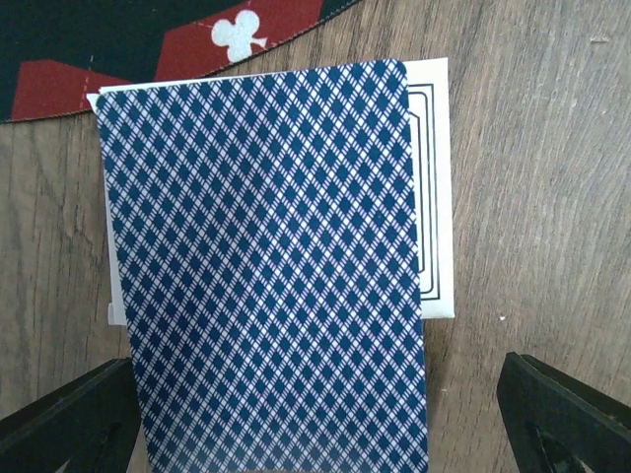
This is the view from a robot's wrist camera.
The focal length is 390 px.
I'm checking: the white card box at <436, 197> further than 3 in from the camera?
Yes.
Please report the distance between the lens and the wooden tabletop at <532, 148>. Answer in a sentence.
It's about 4.4 in away.
What's the z-distance of the card deck at <266, 266> from the camera? Tell me briefly.
About 3.1 in from the camera.
Please tell me the depth of the spot at pixel <125, 198> as seen from the camera. Answer in a sentence.
I'd estimate 3.1 in.
Pick the farther one: the spot at pixel <369, 337> or the spot at pixel <46, 290>. Answer in a sentence.
The spot at pixel <46, 290> is deeper.
